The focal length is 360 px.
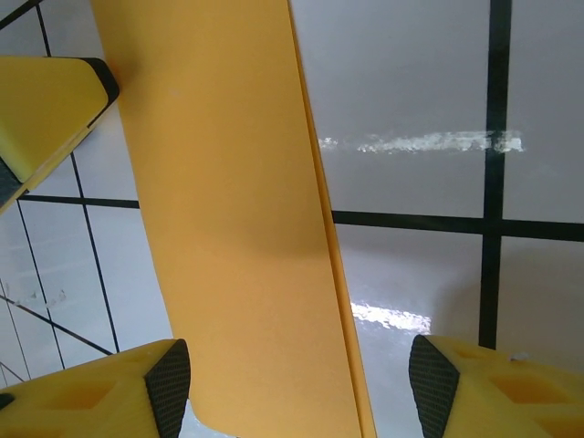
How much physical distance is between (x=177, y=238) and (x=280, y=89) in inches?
3.21

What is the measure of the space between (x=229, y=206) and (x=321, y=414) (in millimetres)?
84

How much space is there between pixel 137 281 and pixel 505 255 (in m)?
0.167

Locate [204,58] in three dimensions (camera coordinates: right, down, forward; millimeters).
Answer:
(-29, -56, 122)

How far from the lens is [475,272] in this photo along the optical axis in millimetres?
89

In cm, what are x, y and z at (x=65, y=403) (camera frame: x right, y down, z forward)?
(-4.3, 3.4, 6.7)

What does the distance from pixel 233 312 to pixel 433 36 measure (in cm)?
11.7

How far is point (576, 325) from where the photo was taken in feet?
0.260

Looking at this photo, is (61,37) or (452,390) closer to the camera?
(452,390)

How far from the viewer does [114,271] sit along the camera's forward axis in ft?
0.649

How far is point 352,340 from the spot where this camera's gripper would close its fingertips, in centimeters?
2.9

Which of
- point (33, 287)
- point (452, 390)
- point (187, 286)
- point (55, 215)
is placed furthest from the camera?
point (33, 287)

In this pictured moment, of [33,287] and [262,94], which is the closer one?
[262,94]

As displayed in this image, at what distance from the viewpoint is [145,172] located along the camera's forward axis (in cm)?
15.8

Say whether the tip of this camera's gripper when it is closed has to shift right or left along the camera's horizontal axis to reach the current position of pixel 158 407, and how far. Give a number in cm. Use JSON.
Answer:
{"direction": "left", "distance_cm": 3.0}

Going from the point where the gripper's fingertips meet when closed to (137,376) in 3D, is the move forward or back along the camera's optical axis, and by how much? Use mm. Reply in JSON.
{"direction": "back", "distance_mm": 23}

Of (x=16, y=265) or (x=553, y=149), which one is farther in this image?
(x=16, y=265)

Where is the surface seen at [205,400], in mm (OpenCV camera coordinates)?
(-42, 87, 176)

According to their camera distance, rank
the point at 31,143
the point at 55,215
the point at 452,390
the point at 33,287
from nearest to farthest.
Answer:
1. the point at 452,390
2. the point at 31,143
3. the point at 55,215
4. the point at 33,287

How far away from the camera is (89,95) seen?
0.118 metres

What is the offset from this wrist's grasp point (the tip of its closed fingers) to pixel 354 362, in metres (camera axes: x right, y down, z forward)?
(0.019, 0.011, 0.025)

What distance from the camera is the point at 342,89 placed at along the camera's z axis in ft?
0.317

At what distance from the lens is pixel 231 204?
0.132 m

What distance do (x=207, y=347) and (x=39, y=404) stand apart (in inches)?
4.13

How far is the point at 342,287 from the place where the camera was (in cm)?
11.3

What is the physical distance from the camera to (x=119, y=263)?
0.191 meters

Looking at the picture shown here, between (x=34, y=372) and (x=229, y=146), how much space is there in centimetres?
35.8
